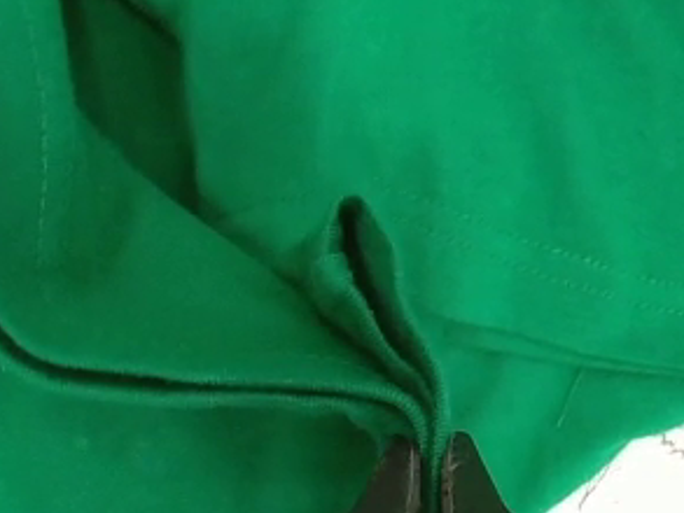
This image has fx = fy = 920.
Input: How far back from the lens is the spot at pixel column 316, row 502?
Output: ~18.4 cm.
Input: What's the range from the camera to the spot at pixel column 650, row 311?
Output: ~21.3 cm.
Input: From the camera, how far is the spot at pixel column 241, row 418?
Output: ~19.1 cm.
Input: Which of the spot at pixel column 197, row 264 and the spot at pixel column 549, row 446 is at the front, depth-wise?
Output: The spot at pixel column 197, row 264.
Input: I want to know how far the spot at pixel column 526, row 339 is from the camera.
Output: ~20.9 cm.
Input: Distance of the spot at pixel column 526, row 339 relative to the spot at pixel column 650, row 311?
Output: ~3.2 cm.
